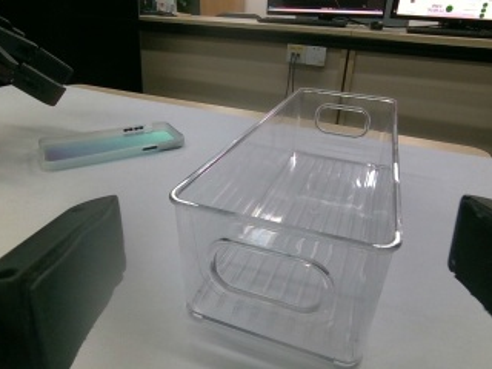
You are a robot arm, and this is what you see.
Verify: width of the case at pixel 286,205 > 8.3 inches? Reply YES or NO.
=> NO
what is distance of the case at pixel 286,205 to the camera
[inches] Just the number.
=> 11.2
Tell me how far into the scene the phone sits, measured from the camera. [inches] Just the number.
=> 14.9
